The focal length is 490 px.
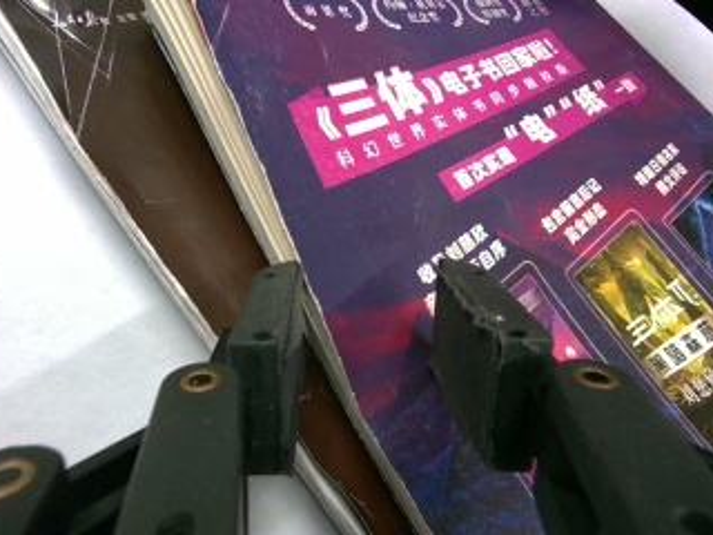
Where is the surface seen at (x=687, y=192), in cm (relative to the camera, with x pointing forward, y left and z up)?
(17.8, -11.8, 2.7)

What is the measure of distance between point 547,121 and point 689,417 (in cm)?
10.1

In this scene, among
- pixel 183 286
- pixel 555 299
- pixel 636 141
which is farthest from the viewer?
pixel 636 141

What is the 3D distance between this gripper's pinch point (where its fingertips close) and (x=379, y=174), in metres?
0.030

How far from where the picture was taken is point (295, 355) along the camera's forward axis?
0.252 ft

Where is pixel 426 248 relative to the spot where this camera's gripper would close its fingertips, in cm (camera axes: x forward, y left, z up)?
(0.2, -1.3, 1.2)

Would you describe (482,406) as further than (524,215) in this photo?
No

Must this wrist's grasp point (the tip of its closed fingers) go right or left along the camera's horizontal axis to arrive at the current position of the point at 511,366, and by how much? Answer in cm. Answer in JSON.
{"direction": "right", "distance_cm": 1.9}

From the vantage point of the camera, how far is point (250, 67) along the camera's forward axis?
0.112m

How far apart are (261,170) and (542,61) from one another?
0.136 metres

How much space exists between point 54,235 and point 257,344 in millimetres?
75

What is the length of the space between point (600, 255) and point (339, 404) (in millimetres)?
97

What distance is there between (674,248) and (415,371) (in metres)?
0.116

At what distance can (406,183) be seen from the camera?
0.122m

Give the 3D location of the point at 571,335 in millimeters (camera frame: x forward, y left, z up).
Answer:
(124, -54, -17)

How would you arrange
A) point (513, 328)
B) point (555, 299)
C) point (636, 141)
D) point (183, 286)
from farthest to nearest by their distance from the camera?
1. point (636, 141)
2. point (555, 299)
3. point (183, 286)
4. point (513, 328)

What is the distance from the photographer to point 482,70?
0.168 meters

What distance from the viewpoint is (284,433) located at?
0.070m

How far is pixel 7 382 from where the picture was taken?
0.093 metres

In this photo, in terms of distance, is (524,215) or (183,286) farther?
(524,215)

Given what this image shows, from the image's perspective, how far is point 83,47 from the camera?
127mm

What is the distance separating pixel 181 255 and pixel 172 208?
1.3cm

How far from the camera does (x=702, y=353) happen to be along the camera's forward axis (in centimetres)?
14.2

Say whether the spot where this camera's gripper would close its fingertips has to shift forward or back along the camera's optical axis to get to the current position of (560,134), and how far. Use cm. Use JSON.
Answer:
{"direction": "forward", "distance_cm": 5.6}

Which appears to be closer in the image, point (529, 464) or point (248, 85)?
point (529, 464)

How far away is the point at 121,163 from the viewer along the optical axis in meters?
0.115

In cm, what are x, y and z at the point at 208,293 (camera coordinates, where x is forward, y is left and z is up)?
(10.9, 3.4, -0.6)
